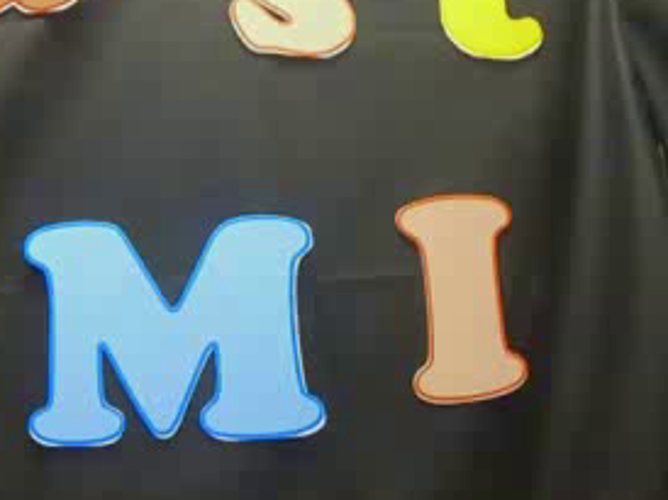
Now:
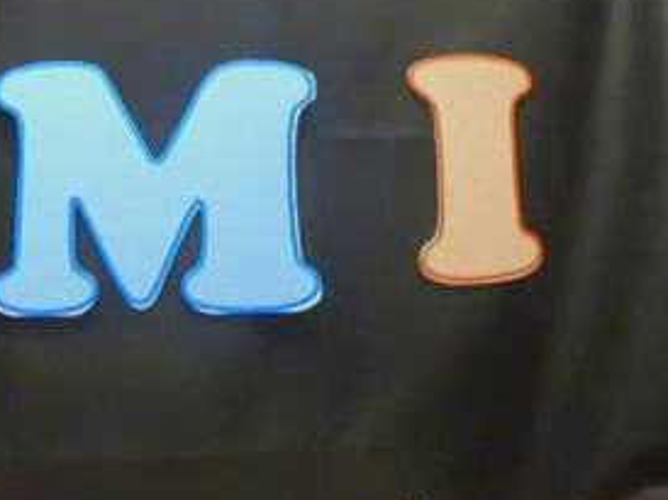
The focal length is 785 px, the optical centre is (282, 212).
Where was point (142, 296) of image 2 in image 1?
[165, 427]
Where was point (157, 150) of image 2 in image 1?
[173, 299]
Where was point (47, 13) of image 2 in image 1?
[67, 173]
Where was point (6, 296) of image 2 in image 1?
[43, 429]
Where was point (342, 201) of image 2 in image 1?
[341, 337]
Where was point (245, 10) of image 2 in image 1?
[245, 165]
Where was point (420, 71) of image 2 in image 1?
[407, 215]
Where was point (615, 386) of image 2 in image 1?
[603, 484]
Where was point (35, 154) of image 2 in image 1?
[64, 306]
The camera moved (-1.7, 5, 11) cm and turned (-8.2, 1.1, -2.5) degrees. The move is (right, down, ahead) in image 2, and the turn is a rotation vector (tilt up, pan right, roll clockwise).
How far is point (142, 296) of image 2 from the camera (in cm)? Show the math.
Match in image 1: (165, 427)
Lens distortion: too large to triangulate
Depth by eye ≈ 85.0 cm
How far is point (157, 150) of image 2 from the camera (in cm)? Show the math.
Match in image 1: (173, 299)
Lens distortion: too large to triangulate
Depth by eye ≈ 87.4 cm
